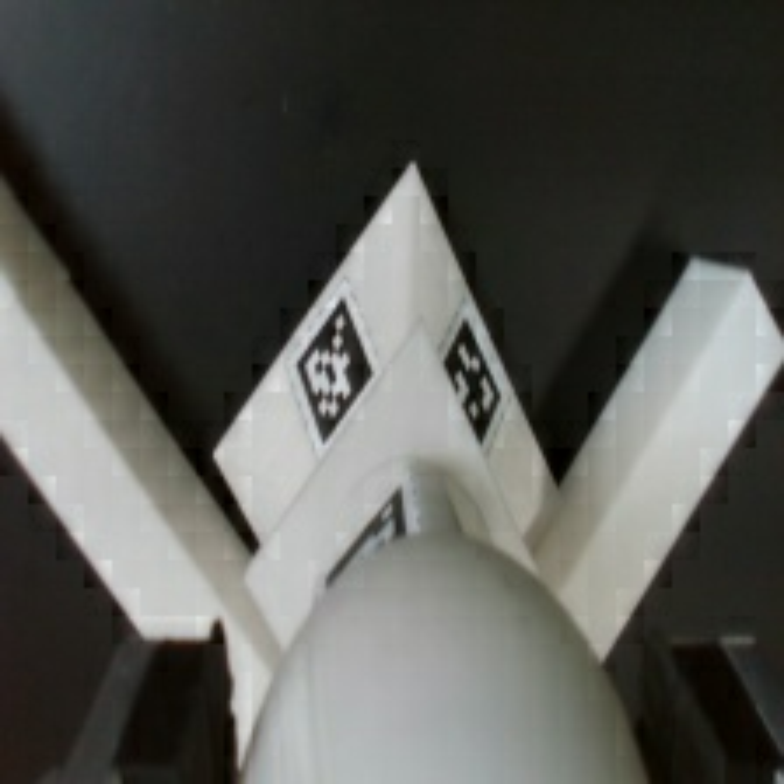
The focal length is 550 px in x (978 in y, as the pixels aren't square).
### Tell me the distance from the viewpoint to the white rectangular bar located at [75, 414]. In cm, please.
16.2

